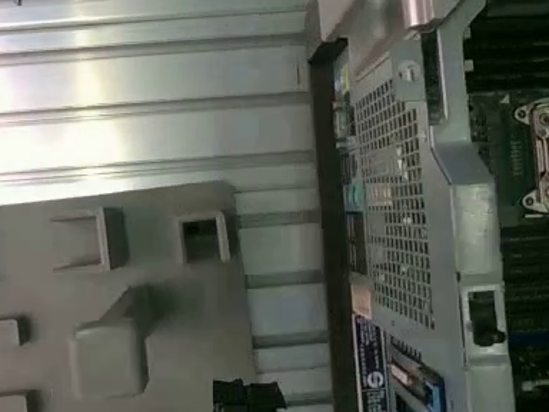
> If you measured straight from the spot at pixel (85, 96) to the spot at pixel (5, 116) with a ruler, what would you get? A rough figure will do. Don't use digits.
two inches
> Do you think the spot at pixel (548, 5) or the spot at pixel (449, 122) is closer to the camera?
the spot at pixel (449, 122)
> Along the viewing direction, how far away is the spot at pixel (5, 116)? A rough figure will do. Don't use digits.
fourteen inches
> Distance of the spot at pixel (199, 112) from the lens? A rough figure will do. Don't use digits.
fifteen inches
